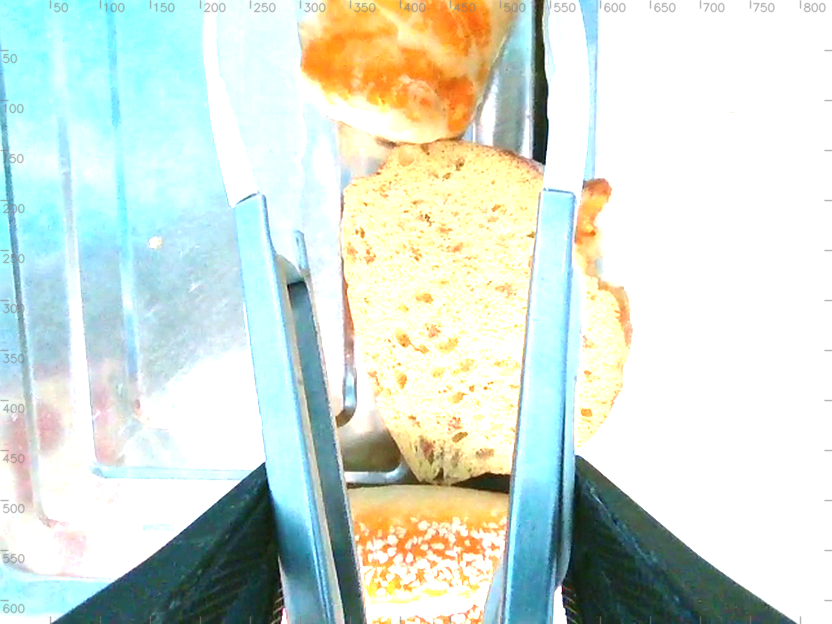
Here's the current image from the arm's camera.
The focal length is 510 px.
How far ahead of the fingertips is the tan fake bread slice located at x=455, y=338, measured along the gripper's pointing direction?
7.2 cm
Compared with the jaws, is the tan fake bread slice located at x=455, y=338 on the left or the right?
right
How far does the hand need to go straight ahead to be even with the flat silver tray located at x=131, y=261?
11.0 cm
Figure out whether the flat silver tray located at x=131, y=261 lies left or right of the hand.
left
